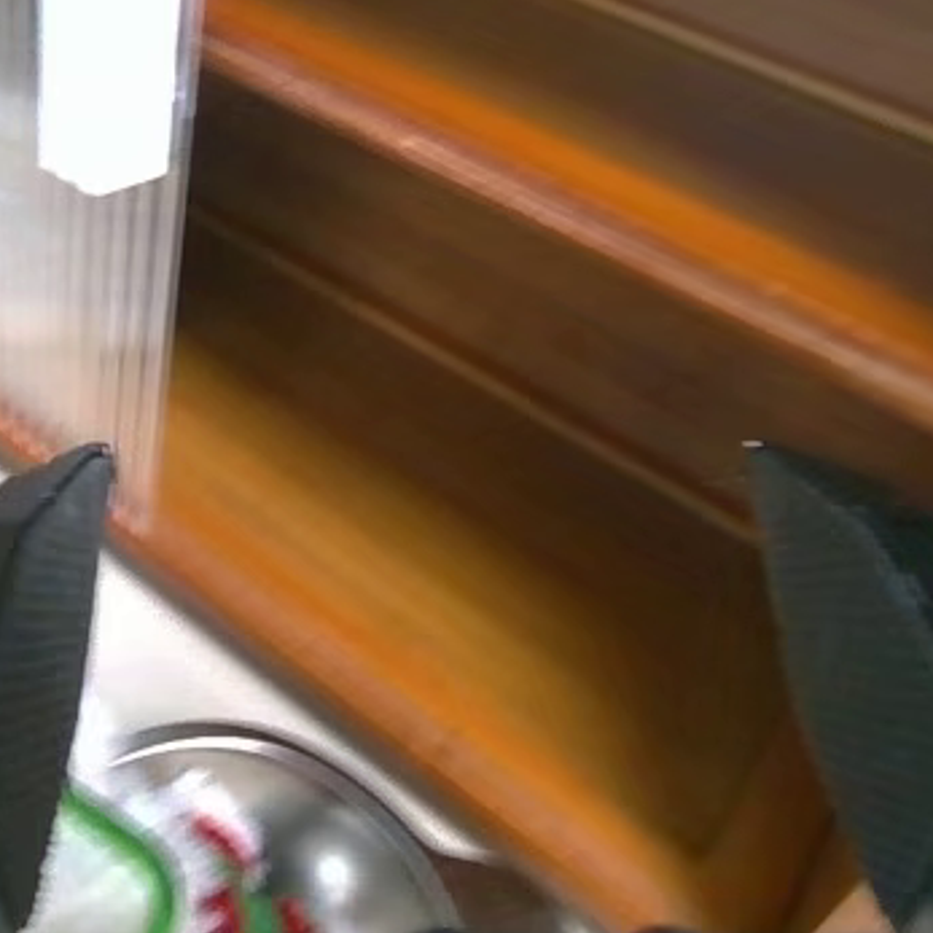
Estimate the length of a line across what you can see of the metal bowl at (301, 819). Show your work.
Physical span ≈ 3.2 cm
Endpoints: (263, 868), (340, 771)
Span in pixels = √((340 - 263)² + (868 - 771)²) = 124 px
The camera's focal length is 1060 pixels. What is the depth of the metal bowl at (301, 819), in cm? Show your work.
Depth = focal length × physical span / span in pixels = 1060 × 3.2 / 124 = 27.4 cm
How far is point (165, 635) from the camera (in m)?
0.309
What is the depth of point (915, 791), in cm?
7.6
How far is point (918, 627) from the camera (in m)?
0.077
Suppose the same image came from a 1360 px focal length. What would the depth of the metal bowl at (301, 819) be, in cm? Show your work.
Depth = focal length × physical span / span in pixels = 1360 × 3.2 / 124 = 35.1 cm
